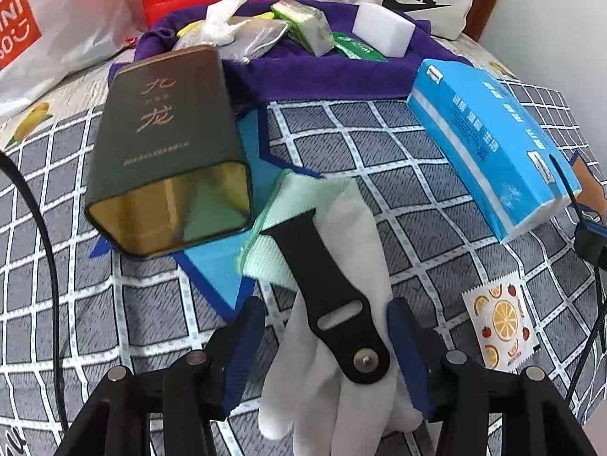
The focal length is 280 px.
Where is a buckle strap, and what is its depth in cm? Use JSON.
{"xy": [326, 293], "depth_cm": 12.7}
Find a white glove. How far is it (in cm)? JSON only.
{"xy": [353, 394], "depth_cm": 10.4}
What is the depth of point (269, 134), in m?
0.195
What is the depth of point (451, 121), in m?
0.195
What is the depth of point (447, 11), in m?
0.349
